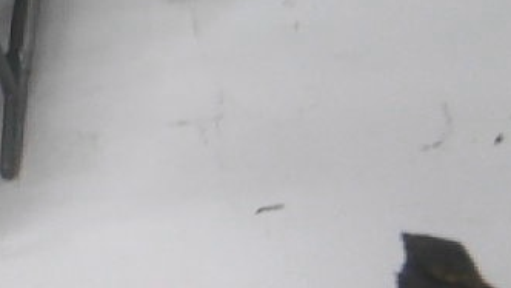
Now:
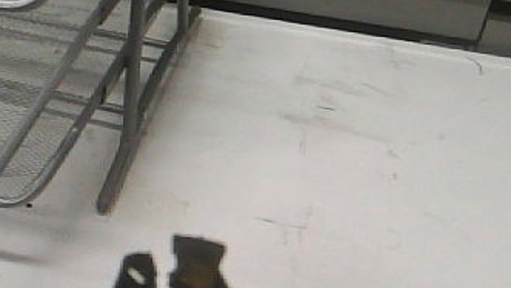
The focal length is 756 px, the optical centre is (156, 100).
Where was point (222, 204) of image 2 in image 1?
[131, 122]
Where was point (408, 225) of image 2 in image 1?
[323, 75]
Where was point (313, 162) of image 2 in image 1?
[212, 41]
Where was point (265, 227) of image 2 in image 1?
[181, 131]
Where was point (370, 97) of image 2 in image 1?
out of view
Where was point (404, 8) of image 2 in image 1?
out of view
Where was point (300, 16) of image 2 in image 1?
out of view
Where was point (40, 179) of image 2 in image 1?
out of view
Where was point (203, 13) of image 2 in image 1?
out of view
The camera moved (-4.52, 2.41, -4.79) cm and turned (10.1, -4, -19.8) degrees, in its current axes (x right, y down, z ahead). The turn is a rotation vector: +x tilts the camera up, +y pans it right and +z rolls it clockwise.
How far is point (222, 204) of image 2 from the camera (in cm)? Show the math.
Same point in image 1: (131, 122)
Lens distortion: small
Corrected for the turn = (131, 122) rotated by (-10.1, 4, 19.8) degrees = (154, 254)
Disparity in x = 154 - 222 = -68 px
Pixels from centre = 154 - 156 = -2 px
Depth = (focal length × move right - pixels from centre × move ahead) / disparity = (756 × (-4.52) - (-2) × (-4.79)) / (-68) = (-3417.12 - 9.58) / (-68) = -3426.7 / (-68) = 50.4 cm
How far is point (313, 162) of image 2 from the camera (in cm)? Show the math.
Same point in image 1: (212, 41)
Lens distortion: small
Corrected for the turn = (212, 41) rotated by (-10.1, 4, 19.8) degrees = (259, 204)
Disparity in x = 259 - 313 = -54 px
Pixels from centre = 259 - 156 = 103 px
Depth = (focal length × move right - pixels from centre × move ahead) / disparity = (756 × (-4.52) - 103 × (-4.79)) / (-54) = (-3417.12 - (-493.37)) / (-54) = -2923.75 / (-54) = 54.1 cm
